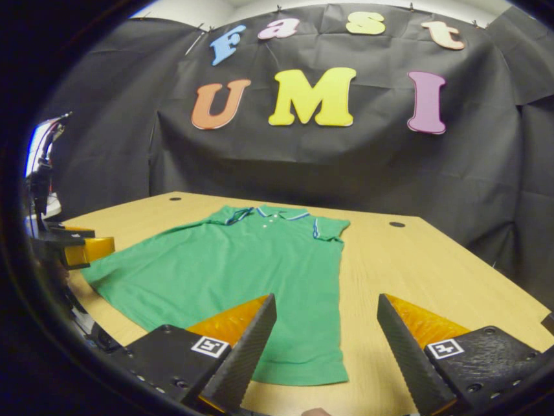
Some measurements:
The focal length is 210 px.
> Camera-to-pixel (325, 162) range in inches? Leave out the unit.
29.5
> How far from pixel (283, 150) is pixel (384, 254) in inches? Leave out the unit.
23.2
> what is distance of pixel (472, 138) to the camera
(in inches) Leave out the unit.
18.6
> Length of the straight line joining pixel (459, 175) and pixel (325, 162) in inches? Leave out the unit.
21.0
> Give me the range from the camera to pixel (459, 175). (in inches) Leave out the unit.
21.1
> What distance separates pixel (239, 232) from pixel (316, 78) in inches? Leave out the unit.
29.2
> Pixel (384, 254) and pixel (239, 232): which one is nearer to the camera?
pixel (384, 254)
